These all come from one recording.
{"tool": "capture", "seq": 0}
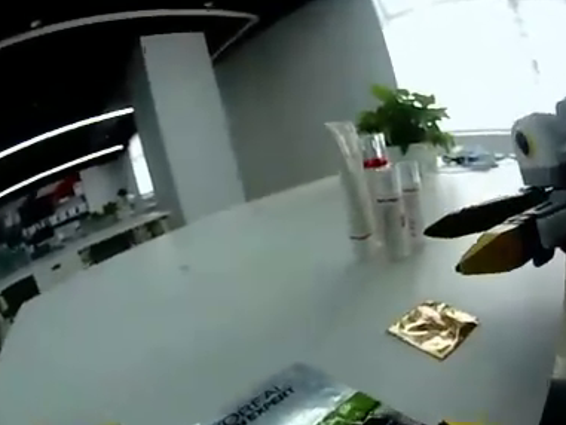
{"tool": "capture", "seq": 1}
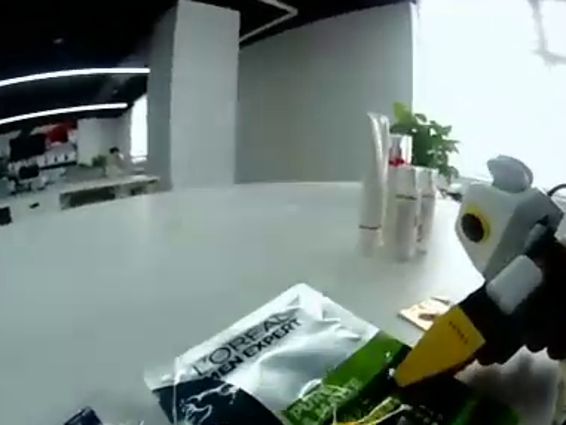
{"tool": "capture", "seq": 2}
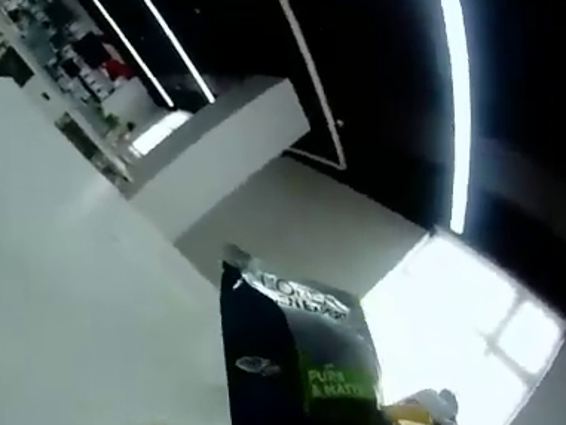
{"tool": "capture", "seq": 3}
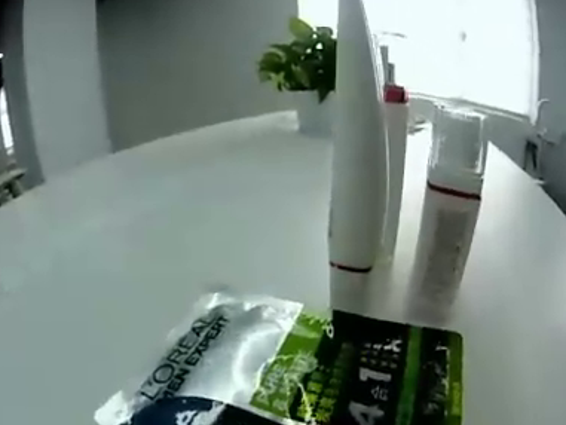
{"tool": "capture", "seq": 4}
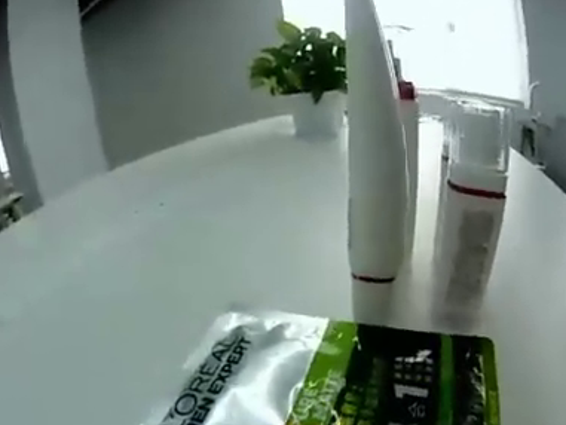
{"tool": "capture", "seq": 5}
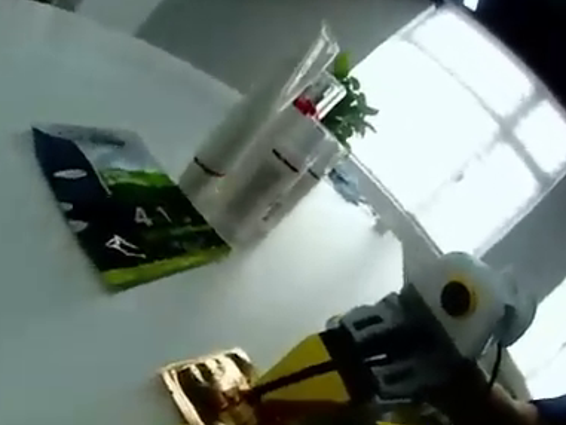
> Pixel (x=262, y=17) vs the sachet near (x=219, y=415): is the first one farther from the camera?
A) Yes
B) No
A
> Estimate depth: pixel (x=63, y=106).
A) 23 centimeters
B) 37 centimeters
A
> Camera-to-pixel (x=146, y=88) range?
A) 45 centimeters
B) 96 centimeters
A
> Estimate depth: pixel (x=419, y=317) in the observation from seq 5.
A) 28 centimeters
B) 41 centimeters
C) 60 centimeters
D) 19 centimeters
D
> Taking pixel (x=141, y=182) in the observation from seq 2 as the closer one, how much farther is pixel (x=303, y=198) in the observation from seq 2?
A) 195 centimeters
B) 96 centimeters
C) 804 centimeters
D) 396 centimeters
B
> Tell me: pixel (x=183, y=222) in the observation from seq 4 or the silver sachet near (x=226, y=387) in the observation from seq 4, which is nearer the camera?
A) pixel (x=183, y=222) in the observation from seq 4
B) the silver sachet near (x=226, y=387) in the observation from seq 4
B
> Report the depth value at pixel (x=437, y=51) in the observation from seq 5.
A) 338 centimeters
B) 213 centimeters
B
